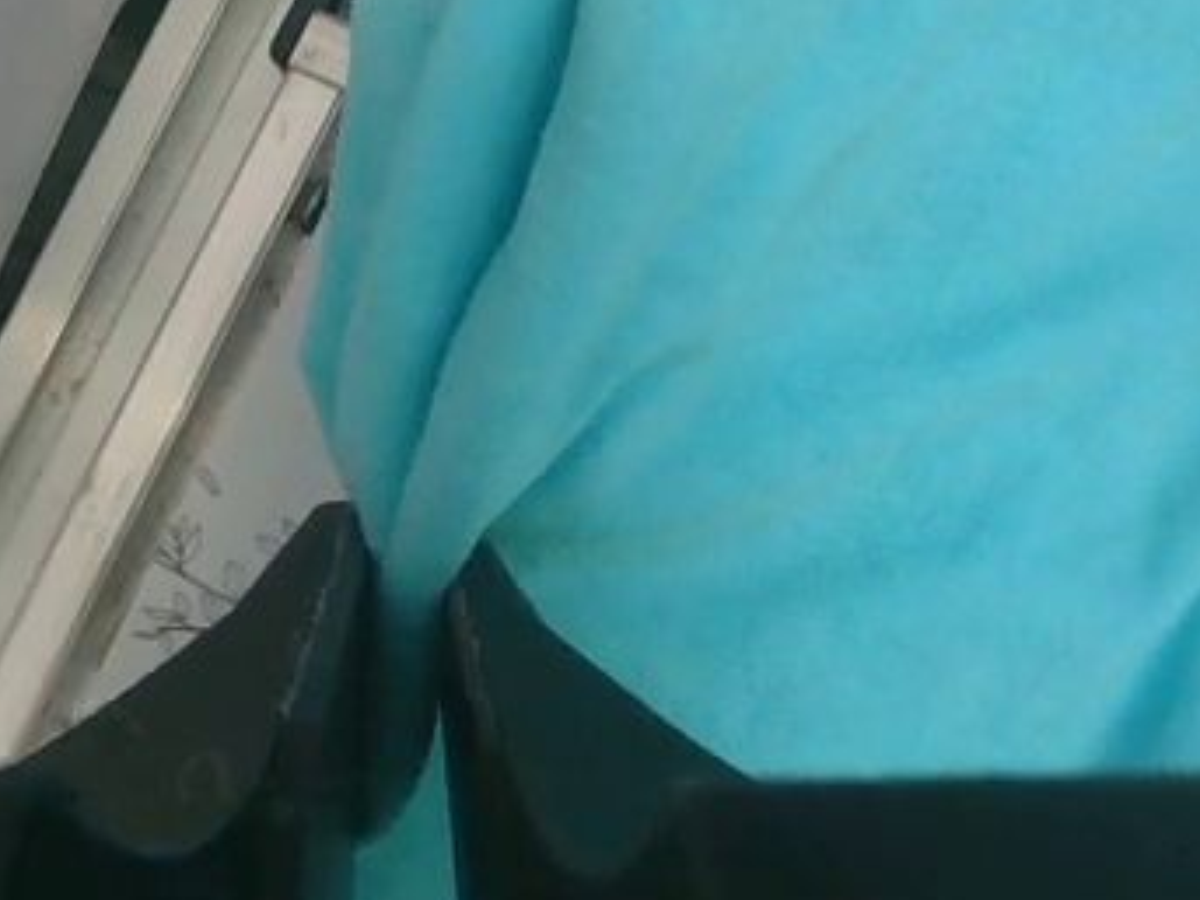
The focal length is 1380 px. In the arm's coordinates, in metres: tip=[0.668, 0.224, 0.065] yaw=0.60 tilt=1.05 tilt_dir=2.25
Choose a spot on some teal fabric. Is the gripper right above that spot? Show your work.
Teal fabric: at (960, 330)
Going straight down, the gripper lands at: (393, 543)
Gap right in the image ≈ 0.063 m
Gap up in the image ≈ 0.025 m
Image right, in the arm's axes = (cos(yaw), sin(yaw)) = (cos(0.60), sin(0.60)) = (0.825, 0.565)
Image up, in the arm's axes = (-sin(yaw), cos(yaw)) = (-0.565, 0.825)
Move = gap right * image right + gap up * image up = 0.063 * (0.825, 0.565) + 0.025 * (-0.565, 0.825) = (0.038, 0.056) m
New position = tip + move = (0.668, 0.224) + (0.038, 0.056) = (0.706, 0.280) m
Length of the move = sqrt(0.038^2 + 0.056^2) = 0.068 m
Lined up (within 0.02 m)? 0.068 >= 0.02, so no
